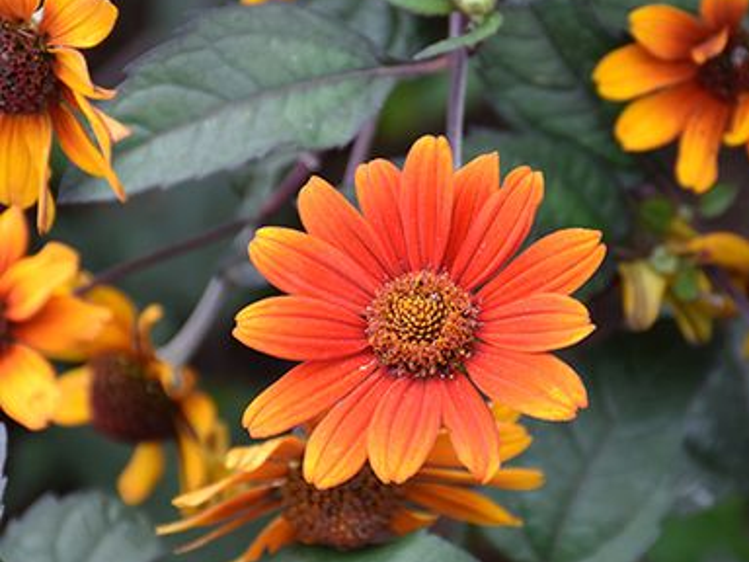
### What distance separates the flower center disc seen at 340,510 from the camera? Use a full sentence.
The camera sees the flower center disc seen at 340,510 at a depth of 45.6 centimetres.

### What distance separates the orange daisy-like flower seen at 342,502 from the camera? Use a full sentence.
The camera sees the orange daisy-like flower seen at 342,502 at a depth of 45.6 centimetres.

### What distance separates the green leaf seen at 242,96 from the camera? Use a full sentence.
The camera sees the green leaf seen at 242,96 at a depth of 47.4 centimetres.

### What distance separates point 209,59 from the camera? Use a full sentence.
The camera sees point 209,59 at a depth of 47.5 centimetres.

### What distance separates point 82,18 from the camera? Use a full sentence.
The camera sees point 82,18 at a depth of 43.3 centimetres.

### What distance separates point 625,217 from the camera? Use a full sentence.
The camera sees point 625,217 at a depth of 50.7 centimetres.

### Tell me the distance between the camera and point 601,457. Use a full sentence.
The camera is separated from point 601,457 by 53.1 centimetres.

